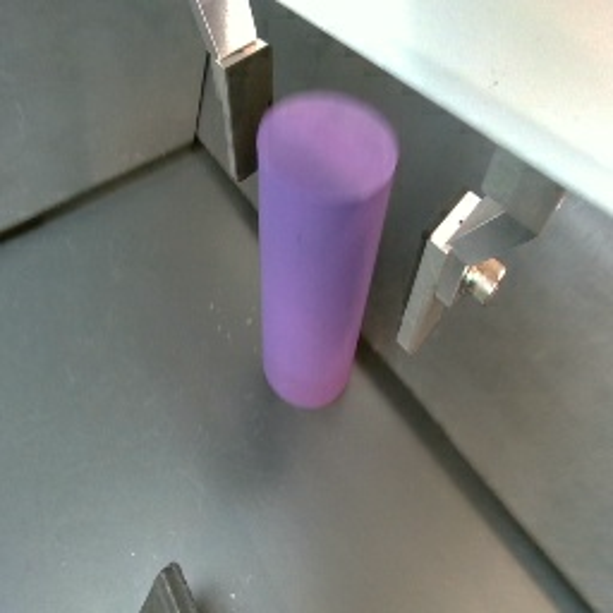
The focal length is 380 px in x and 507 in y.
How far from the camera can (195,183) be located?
0.278 meters

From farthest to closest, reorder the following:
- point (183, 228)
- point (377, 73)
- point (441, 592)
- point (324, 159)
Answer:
point (183, 228), point (377, 73), point (441, 592), point (324, 159)

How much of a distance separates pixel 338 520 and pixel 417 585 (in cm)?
3.7

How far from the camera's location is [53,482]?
0.549ft

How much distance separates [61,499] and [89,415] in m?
0.031

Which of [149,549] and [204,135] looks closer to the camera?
[149,549]

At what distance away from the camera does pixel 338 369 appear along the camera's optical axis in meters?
0.182

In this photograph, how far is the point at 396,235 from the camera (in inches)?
7.83

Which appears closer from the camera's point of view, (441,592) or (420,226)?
(441,592)

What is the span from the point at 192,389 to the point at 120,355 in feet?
0.143

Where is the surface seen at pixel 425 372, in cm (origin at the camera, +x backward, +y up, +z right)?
(-18.5, -2.3, 6.2)

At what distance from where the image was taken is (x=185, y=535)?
160mm

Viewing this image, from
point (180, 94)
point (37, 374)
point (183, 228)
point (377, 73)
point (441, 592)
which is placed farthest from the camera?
point (180, 94)

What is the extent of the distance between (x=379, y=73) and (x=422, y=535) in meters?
0.185

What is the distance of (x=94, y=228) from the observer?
0.813 ft

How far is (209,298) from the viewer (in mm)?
225

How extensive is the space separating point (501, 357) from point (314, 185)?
0.109 metres

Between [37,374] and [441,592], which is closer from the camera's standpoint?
[441,592]

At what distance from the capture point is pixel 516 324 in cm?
16.7

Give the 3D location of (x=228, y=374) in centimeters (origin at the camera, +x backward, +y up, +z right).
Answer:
(-20.0, -2.6, -3.8)

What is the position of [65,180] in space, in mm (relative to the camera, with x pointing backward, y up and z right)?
(-248, 64, -156)

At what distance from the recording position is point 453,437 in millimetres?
176

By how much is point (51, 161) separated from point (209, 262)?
0.383 ft
